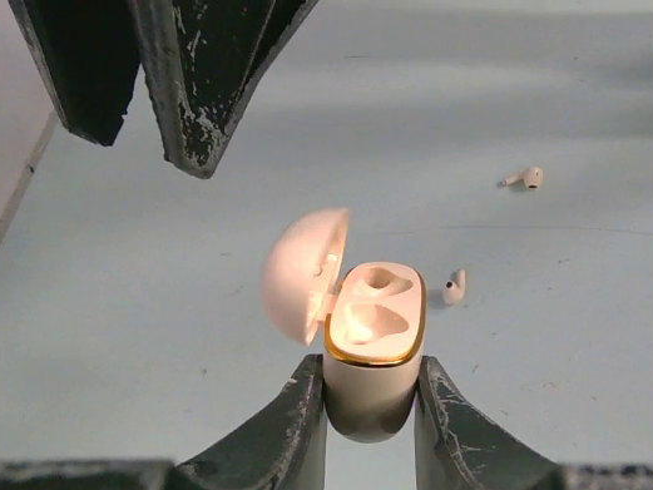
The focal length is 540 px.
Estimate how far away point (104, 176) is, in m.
0.530
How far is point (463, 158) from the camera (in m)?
0.469
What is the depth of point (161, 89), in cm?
11.1
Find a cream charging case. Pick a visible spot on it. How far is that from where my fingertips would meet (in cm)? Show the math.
Where the fingertips would meet: pixel (376, 370), depth: about 14.9 cm
Cream charging case: pixel (369, 310), depth: about 12.6 cm
Ahead = object depth - fingertip depth = 12.6 - 14.9 = -2.3 cm
Right of the fingertips: about -0.1 cm
Down from the fingertips: about -1.7 cm
Distance = sqrt(ahead^2 + right^2 + down^2) = sqrt((-2.3)^2 + (-0.1)^2 + (-1.7)^2) = 2.9 cm
